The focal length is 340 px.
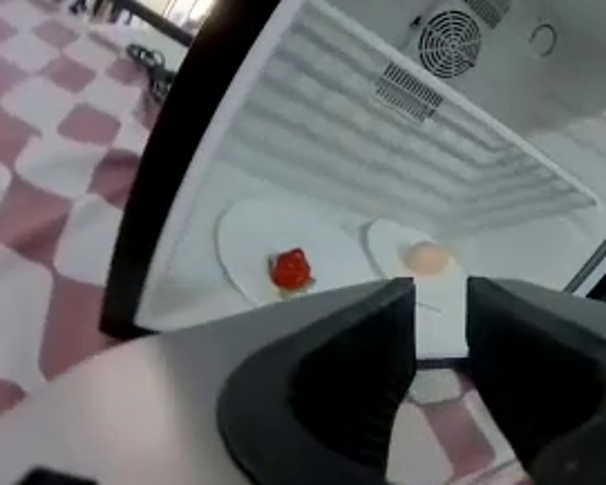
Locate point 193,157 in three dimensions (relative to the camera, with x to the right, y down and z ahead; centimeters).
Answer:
(-5.1, -3.6, 15.9)

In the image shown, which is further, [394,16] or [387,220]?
[387,220]

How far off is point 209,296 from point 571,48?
49.0 centimetres

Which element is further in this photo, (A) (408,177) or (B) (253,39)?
(A) (408,177)

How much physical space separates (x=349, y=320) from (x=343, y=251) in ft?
0.952

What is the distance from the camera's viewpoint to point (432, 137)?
388mm

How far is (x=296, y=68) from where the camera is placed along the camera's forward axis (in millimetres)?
318

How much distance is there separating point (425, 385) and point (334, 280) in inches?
6.00

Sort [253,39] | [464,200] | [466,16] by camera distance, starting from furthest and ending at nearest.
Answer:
[464,200] → [466,16] → [253,39]

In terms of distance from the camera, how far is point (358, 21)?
0.284 meters

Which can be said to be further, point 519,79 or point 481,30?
point 519,79

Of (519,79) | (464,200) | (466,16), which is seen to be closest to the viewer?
(466,16)

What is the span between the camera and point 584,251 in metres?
0.283

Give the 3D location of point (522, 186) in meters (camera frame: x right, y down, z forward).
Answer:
(0.271, -0.057, 0.365)

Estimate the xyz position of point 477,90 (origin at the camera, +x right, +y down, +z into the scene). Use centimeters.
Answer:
(20.3, -17.8, 34.0)

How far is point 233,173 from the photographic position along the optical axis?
0.381 meters

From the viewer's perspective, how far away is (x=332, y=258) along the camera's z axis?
0.357m

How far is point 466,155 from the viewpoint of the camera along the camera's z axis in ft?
1.342

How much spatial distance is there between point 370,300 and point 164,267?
0.473 feet

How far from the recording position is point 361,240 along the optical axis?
1.302ft

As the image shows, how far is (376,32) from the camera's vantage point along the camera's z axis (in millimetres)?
292

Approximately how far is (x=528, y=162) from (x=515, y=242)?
108mm

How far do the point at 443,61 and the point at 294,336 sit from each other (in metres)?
0.351
